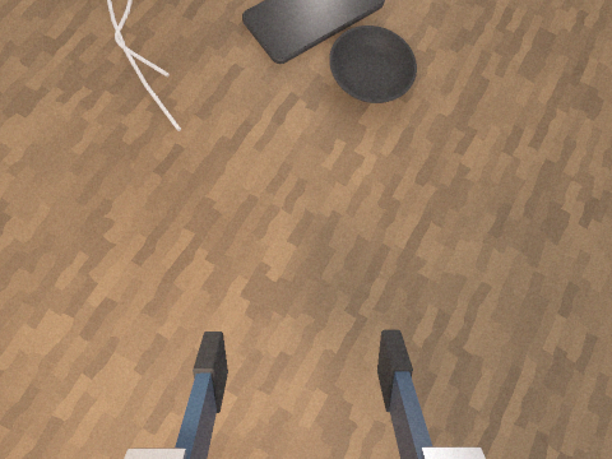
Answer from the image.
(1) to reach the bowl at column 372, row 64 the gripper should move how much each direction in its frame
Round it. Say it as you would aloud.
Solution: three inches to the right, two inches up, fifteen inches forward
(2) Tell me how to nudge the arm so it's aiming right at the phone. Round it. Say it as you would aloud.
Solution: zero inches to the right, four inches up
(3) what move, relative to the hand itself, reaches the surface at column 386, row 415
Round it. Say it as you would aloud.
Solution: three inches to the right, eight inches down, five inches forward
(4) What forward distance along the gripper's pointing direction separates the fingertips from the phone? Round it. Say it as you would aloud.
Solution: fifteen inches
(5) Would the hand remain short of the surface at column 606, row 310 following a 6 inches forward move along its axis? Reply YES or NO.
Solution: YES
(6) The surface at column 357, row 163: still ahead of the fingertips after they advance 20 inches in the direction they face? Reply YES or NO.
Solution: NO
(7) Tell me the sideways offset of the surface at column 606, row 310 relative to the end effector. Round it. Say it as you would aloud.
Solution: twelve inches to the right
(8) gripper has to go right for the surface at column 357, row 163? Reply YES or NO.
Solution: YES
